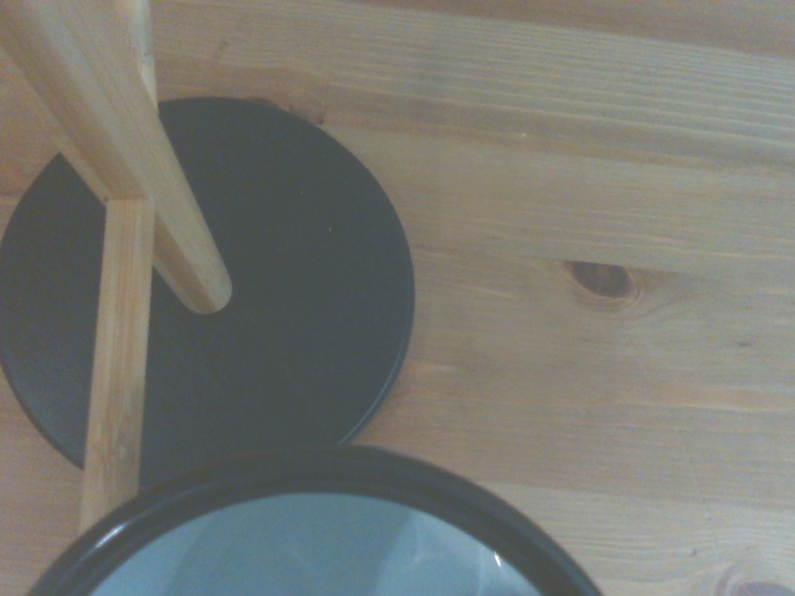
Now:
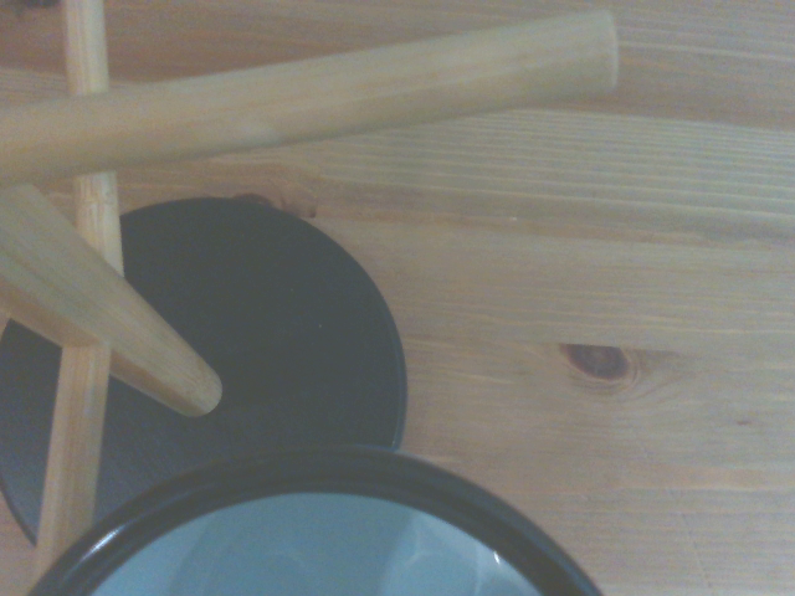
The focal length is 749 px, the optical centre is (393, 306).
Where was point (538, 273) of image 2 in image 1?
[545, 190]
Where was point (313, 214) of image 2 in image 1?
[321, 120]
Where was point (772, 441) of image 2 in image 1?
[770, 363]
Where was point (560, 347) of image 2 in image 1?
[565, 263]
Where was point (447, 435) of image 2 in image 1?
[449, 345]
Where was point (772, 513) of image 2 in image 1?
[768, 433]
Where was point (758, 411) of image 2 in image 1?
[758, 334]
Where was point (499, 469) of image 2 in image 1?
[500, 380]
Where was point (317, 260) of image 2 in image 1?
[324, 165]
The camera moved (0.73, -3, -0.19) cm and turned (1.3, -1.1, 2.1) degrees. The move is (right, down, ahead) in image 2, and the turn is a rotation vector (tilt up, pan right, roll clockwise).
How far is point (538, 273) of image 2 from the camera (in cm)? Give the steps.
Same point in image 1: (545, 190)
Lens distortion: small
Without the rotation = (545, 190) rotated by (-1.3, 1.1, -2.1) degrees = (555, 201)
Parallax in y = 201 - 273 = -72 px
Pixels from centre = 201 - 306 = -105 px
Depth = (focal length * move down - pixels from centre * move ahead) / parallax = (749 * (-3) - (-105) * (-0.19)) / (-72) = (-2247 - 19.95) / (-72) = -2266.95 / (-72) = 31.5 cm
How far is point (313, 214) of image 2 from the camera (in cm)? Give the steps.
Same point in image 1: (321, 120)
Lens distortion: small
Without the rotation = (321, 120) rotated by (-1.3, 1.1, -2.1) degrees = (329, 141)
Parallax in y = 141 - 214 = -73 px
Pixels from centre = 141 - 306 = -165 px
Depth = (focal length * move down - pixels from centre * move ahead) / parallax = (749 * (-3) - (-165) * (-0.19)) / (-73) = (-2247 - 31.35) / (-73) = -2278.35 / (-73) = 31.2 cm
